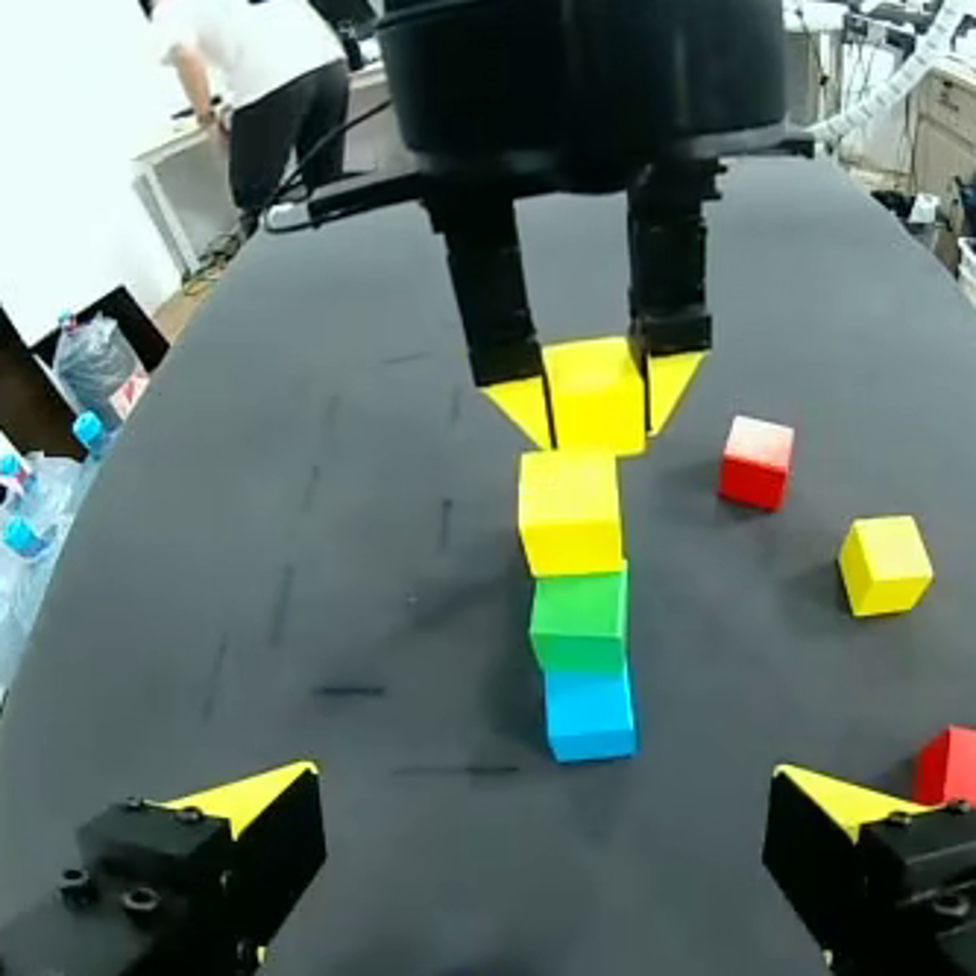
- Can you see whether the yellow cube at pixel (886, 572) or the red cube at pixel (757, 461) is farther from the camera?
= red cube
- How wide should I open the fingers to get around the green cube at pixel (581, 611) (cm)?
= 3.0
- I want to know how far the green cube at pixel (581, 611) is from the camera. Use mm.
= 195
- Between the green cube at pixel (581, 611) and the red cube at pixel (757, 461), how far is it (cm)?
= 12.0
